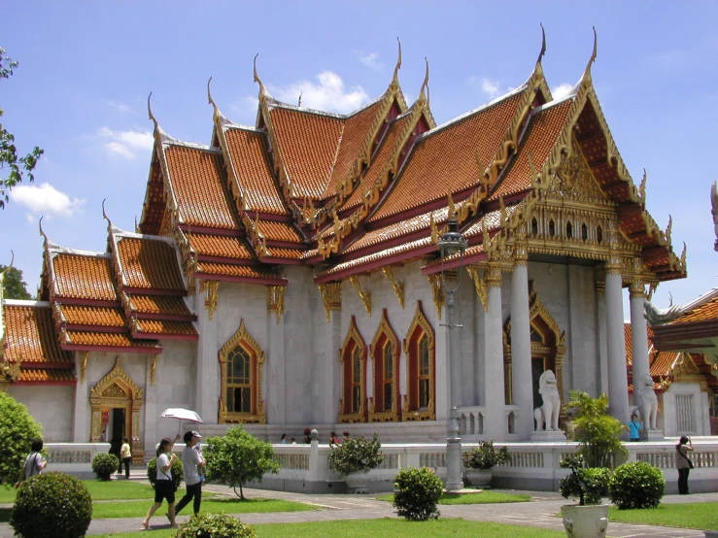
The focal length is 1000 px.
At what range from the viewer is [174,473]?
18078 millimetres

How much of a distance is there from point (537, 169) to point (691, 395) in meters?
16.3

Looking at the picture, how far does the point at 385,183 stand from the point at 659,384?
1341cm

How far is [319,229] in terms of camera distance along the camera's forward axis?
2997cm

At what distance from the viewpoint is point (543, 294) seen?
2584cm

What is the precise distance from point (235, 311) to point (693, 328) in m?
19.9

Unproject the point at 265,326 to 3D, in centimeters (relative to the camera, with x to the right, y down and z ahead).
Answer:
(-271, 168, 2912)

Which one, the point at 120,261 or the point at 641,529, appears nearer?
the point at 641,529

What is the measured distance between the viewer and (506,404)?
23.9 m

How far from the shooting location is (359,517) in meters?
15.1

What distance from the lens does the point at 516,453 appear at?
20297 mm

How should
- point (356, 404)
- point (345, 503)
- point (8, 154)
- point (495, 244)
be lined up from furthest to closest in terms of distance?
point (356, 404) → point (495, 244) → point (345, 503) → point (8, 154)

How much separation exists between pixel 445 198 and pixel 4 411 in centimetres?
1368

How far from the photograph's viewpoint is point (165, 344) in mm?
28547

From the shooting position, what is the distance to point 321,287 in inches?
1135

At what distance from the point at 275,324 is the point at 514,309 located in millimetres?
8264

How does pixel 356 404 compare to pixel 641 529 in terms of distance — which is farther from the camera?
pixel 356 404

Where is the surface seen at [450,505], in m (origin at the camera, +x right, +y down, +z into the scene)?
(1.55, 4.01, 16.98)

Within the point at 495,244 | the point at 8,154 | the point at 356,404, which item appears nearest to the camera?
the point at 8,154

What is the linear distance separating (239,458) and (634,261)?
12.5m

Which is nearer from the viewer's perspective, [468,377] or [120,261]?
[468,377]

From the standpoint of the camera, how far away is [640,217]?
24875mm

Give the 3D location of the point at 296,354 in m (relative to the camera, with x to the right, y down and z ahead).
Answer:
(-1.81, 2.51, 29.27)
